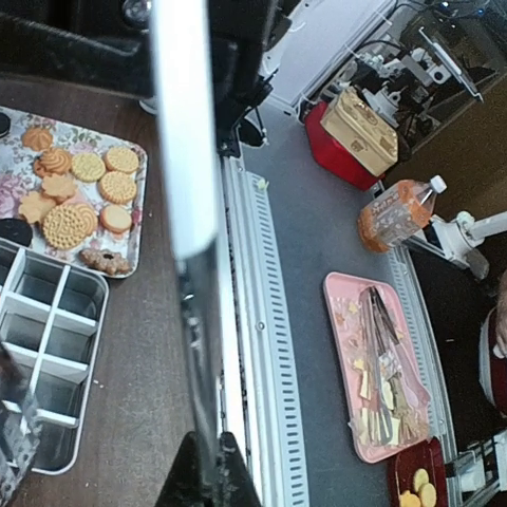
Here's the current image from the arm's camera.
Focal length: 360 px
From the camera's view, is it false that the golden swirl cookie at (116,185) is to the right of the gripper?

Yes.

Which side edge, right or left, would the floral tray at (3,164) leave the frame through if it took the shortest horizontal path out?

Left.

